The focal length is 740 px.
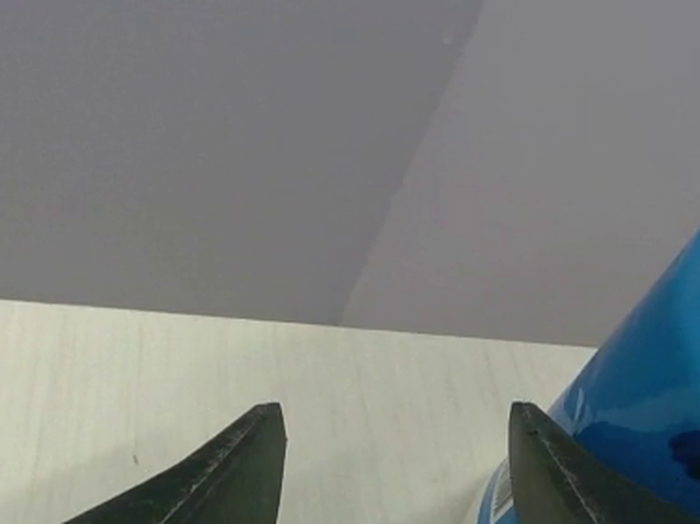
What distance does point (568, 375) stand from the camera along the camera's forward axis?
247mm

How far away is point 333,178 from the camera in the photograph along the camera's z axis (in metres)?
0.472

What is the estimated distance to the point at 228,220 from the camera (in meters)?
0.456

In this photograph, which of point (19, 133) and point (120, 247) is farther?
point (120, 247)

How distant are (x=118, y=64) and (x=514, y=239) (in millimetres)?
246

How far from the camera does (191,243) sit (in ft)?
1.490

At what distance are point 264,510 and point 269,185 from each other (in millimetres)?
334

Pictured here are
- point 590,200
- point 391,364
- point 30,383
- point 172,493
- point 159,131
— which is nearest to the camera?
point 172,493

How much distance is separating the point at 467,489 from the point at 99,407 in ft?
0.333

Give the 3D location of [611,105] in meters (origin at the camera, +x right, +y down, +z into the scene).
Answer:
(0.136, -0.082, 0.378)

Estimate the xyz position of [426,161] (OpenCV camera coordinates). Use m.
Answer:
(0.051, -0.065, 0.482)

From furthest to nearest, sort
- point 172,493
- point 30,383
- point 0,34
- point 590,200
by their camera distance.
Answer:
point 590,200, point 0,34, point 30,383, point 172,493

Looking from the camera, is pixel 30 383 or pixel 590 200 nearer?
pixel 30 383

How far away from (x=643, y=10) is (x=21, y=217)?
0.318 metres

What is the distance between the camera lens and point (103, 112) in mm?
359

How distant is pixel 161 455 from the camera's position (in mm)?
185

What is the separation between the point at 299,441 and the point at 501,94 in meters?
0.282

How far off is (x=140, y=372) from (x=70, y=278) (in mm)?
247

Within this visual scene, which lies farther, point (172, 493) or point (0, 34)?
point (0, 34)

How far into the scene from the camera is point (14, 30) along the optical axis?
1.023 ft

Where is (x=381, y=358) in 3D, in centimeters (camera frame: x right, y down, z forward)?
(1.0, 3.1, 22.9)

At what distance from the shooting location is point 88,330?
0.206 m

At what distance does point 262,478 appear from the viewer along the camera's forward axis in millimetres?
129
